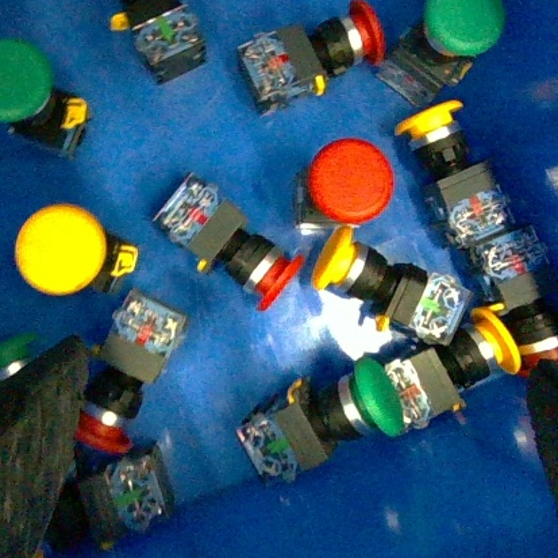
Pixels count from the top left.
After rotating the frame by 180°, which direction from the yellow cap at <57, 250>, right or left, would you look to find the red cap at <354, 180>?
left
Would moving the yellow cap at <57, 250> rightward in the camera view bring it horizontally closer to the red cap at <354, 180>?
yes
